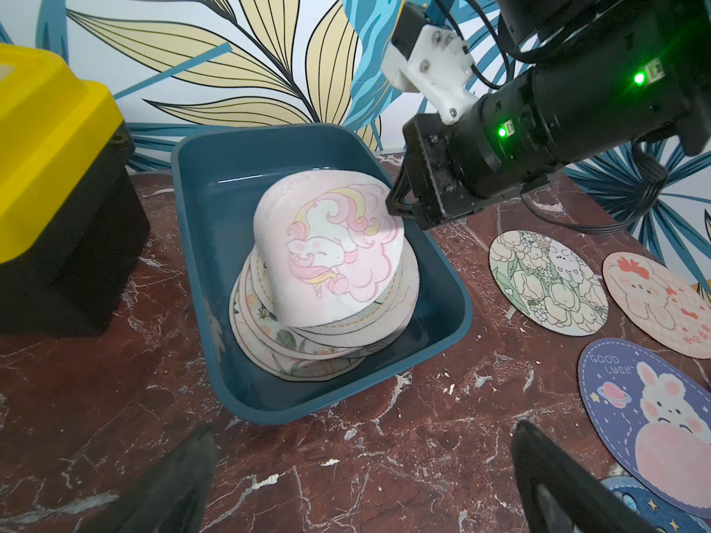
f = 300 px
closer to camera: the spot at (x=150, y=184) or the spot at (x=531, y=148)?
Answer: Should be the spot at (x=531, y=148).
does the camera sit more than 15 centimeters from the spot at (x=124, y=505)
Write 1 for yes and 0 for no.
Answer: 0
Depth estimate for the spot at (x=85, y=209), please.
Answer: That's 24.0 centimeters.
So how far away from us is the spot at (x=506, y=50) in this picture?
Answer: Around 15.8 centimeters.
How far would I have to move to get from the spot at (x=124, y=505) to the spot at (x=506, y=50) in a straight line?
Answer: approx 22.4 centimeters
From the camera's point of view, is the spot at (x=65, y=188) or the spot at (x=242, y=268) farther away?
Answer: The spot at (x=242, y=268), I'd say.
